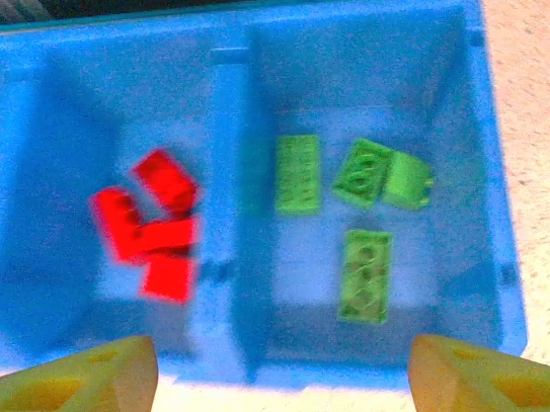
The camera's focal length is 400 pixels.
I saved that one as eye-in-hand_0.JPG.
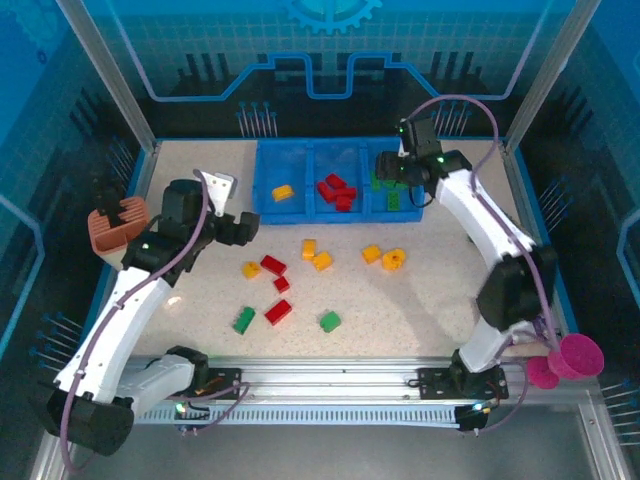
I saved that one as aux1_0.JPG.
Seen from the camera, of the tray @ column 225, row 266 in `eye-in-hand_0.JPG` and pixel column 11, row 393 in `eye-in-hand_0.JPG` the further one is the tray @ column 225, row 266 in `eye-in-hand_0.JPG`.
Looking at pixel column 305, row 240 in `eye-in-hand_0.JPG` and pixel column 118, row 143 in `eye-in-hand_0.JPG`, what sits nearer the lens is pixel column 305, row 240 in `eye-in-hand_0.JPG`.
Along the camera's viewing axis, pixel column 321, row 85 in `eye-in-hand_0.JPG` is 31.4 cm out.
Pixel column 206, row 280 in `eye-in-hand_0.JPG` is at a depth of 21.2 cm.
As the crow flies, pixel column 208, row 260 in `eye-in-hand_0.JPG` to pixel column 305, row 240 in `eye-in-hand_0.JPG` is 12.2 cm.
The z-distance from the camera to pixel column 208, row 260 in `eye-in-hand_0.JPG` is 21.5 cm.
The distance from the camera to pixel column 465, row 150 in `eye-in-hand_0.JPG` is 22.9 cm.
